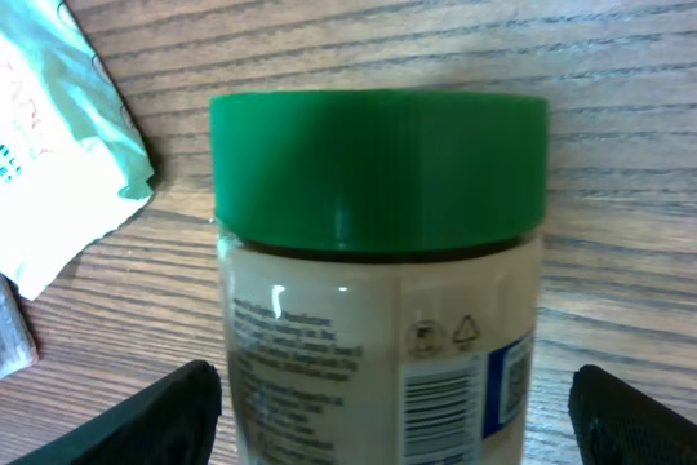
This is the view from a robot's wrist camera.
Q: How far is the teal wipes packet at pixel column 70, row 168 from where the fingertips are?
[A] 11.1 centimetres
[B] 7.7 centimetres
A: A
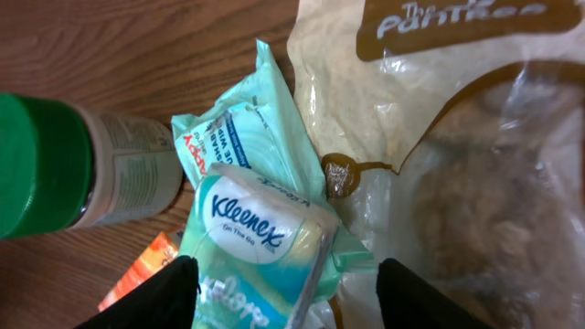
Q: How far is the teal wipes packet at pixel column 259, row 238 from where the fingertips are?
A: 1.5 centimetres
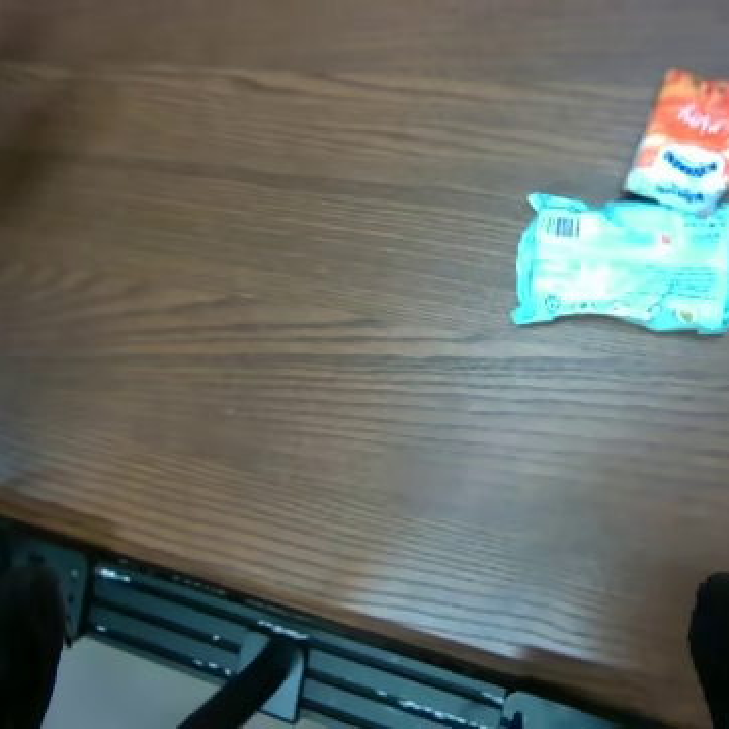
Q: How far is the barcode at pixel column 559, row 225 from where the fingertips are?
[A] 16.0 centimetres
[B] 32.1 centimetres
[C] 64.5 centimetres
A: B
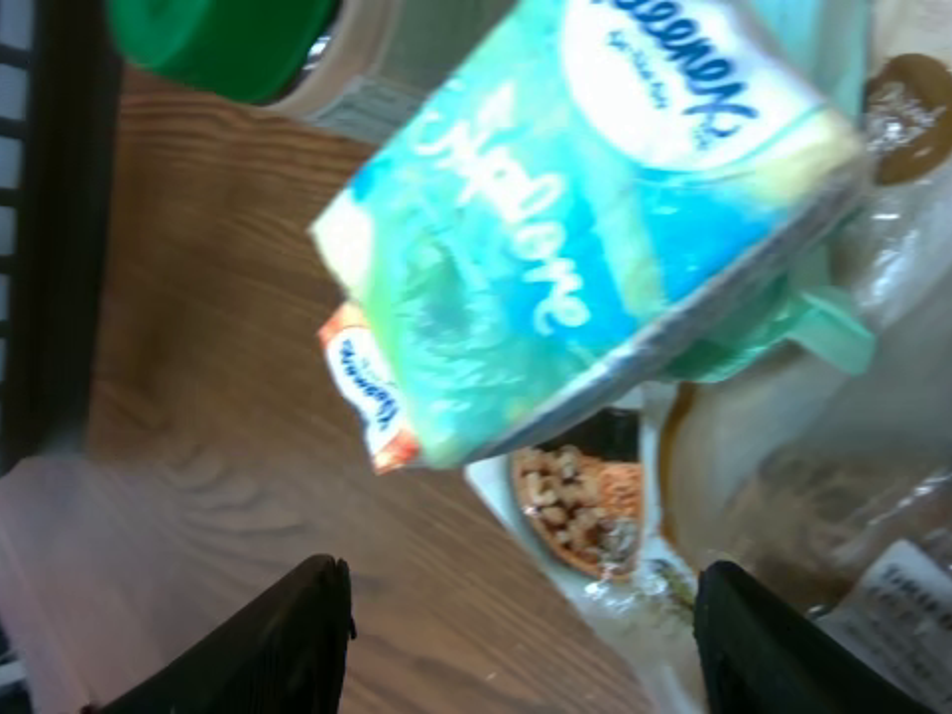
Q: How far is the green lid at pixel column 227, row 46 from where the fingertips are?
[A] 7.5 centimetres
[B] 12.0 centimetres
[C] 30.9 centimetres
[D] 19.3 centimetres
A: B
